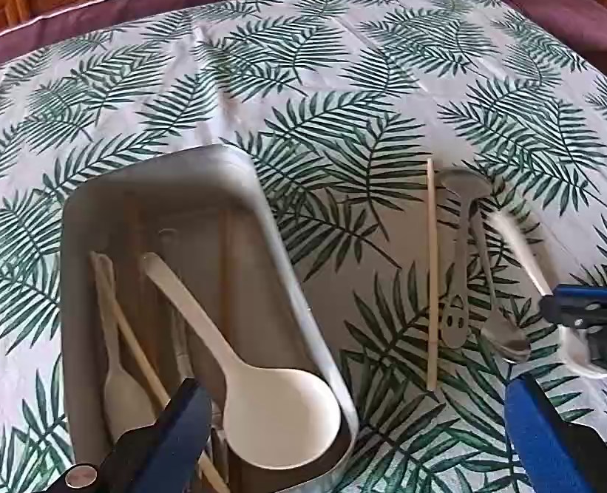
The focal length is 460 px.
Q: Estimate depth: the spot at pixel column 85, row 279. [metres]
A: 0.252 metres
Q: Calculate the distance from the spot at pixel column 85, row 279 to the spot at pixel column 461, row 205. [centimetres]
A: 25.4 centimetres
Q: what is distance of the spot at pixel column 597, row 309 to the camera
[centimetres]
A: 20.4 centimetres
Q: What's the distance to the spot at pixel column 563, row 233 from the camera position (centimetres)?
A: 30.1 centimetres
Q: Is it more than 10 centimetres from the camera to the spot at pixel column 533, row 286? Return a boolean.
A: True
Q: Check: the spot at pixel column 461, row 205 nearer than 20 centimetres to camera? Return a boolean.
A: False
